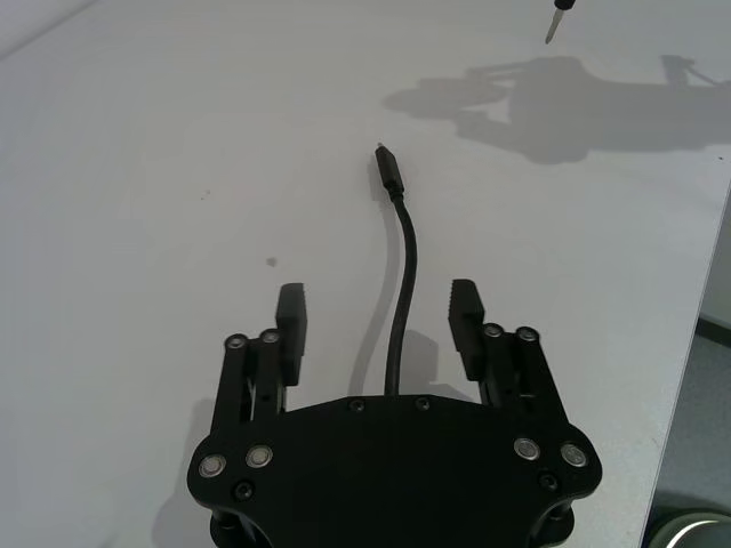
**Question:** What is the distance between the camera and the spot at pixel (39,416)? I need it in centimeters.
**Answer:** Depth: 19.4 cm.

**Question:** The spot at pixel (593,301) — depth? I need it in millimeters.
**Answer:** Maybe 191 mm.

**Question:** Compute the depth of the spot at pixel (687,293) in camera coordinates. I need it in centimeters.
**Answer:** The spot at pixel (687,293) sits about 18.9 cm away.

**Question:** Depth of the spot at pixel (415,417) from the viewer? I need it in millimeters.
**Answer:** I'd estimate 106 mm.

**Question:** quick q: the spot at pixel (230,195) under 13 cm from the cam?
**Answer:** no

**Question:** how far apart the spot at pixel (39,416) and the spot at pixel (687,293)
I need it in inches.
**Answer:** About 11.2 in apart.

